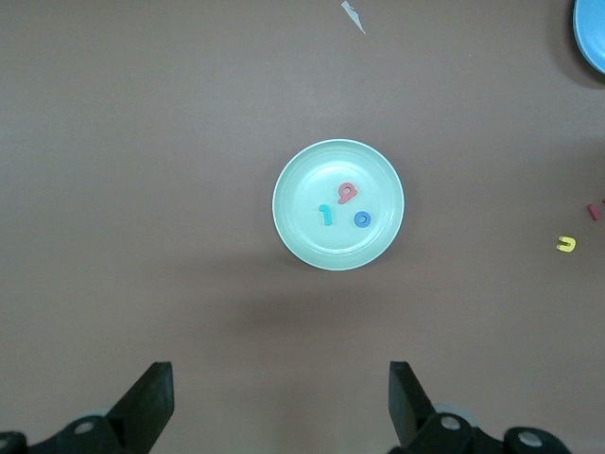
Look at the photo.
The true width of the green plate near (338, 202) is 20 centimeters.
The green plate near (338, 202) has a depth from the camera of 57 centimeters.
